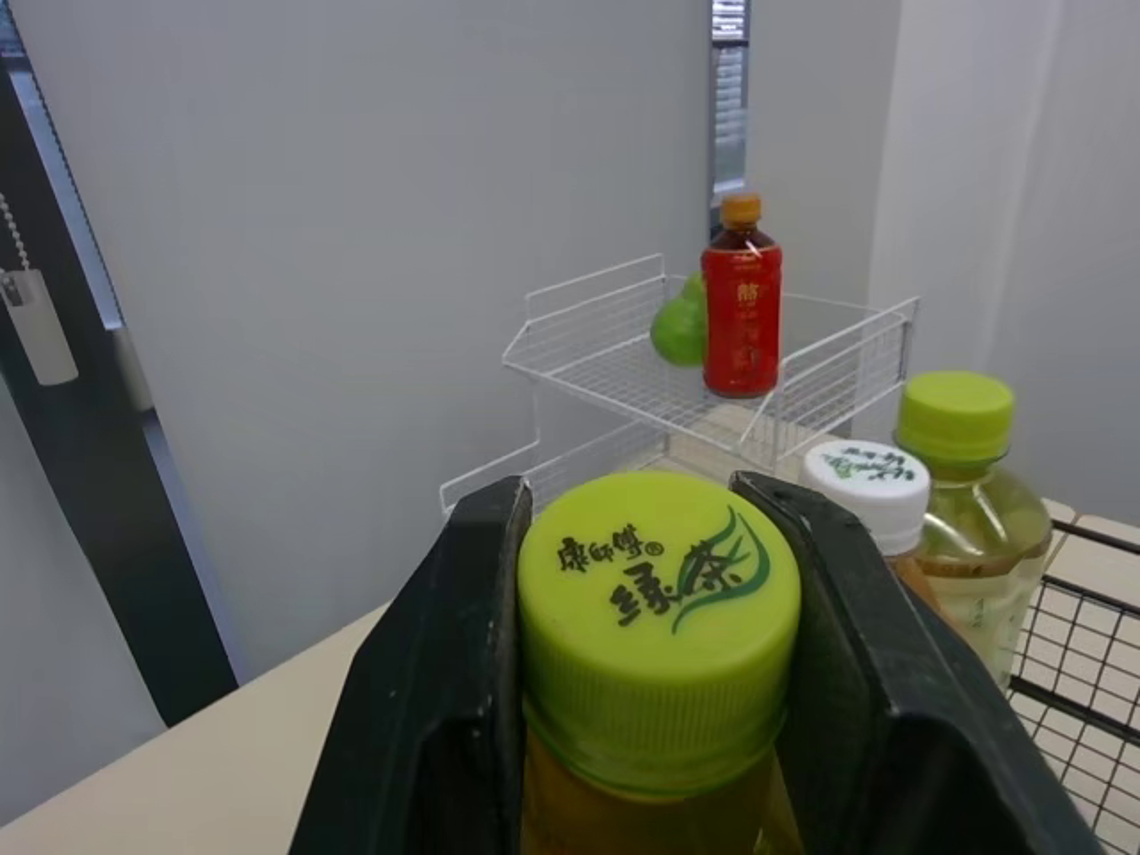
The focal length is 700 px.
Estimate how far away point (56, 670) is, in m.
0.542
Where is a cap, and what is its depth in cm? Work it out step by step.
Pixel: (659, 586)
Edge pixels: (659, 472), (659, 795)
Size in the image = 795 - 472 = 323 px
Physical size ≈ 3.6 cm
Distance from the camera = focal length * physical size / size in the image = 700 * 3.6 / 323 = 7.8 cm
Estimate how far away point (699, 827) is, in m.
0.074
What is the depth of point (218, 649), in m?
0.623
